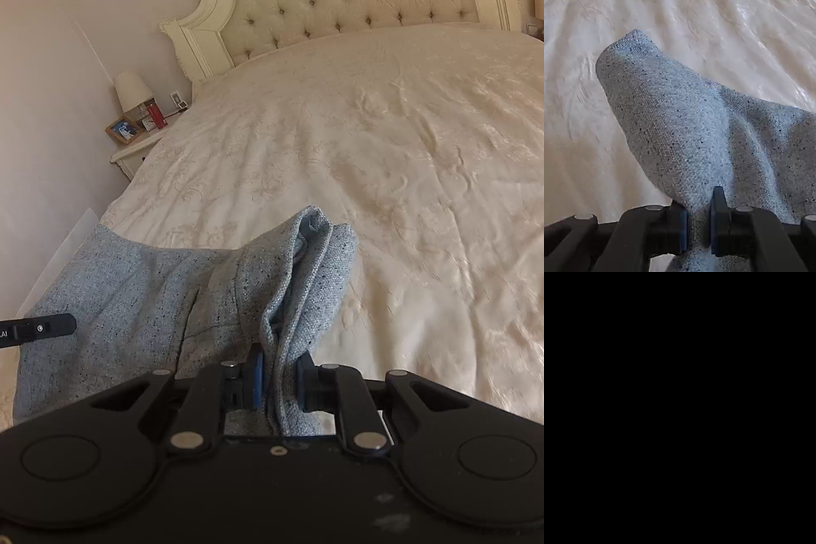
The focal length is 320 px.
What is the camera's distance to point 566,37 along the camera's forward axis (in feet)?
1.612

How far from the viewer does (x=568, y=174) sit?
1.130ft

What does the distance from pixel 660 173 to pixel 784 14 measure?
2.065 ft

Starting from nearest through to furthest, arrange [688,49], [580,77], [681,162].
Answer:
[681,162] → [580,77] → [688,49]

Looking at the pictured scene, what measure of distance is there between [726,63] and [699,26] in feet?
0.358

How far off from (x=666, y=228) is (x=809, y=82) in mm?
481

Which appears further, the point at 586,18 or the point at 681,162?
the point at 586,18

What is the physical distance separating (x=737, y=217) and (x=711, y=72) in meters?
0.401

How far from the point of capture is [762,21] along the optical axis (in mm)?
609

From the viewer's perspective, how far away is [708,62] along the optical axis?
500 mm

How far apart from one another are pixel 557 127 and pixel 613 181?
0.340 feet

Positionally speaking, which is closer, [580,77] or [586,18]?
[580,77]

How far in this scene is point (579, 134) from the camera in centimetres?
38.0

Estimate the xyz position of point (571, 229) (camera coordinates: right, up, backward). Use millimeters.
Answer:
(-33, -28, -90)

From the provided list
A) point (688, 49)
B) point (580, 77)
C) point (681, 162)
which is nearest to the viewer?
point (681, 162)

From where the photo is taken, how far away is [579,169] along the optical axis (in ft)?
1.150

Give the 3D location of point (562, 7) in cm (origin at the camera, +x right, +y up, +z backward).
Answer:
(-22.6, 23.9, -54.6)

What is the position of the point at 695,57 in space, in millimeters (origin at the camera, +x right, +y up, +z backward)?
(25, 125, -502)

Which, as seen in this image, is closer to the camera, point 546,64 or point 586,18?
point 546,64

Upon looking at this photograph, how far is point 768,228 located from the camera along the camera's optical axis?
0.090 m

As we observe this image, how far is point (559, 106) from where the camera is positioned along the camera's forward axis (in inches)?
15.82

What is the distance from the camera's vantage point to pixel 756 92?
47.2 cm

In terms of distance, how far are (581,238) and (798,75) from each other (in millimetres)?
508
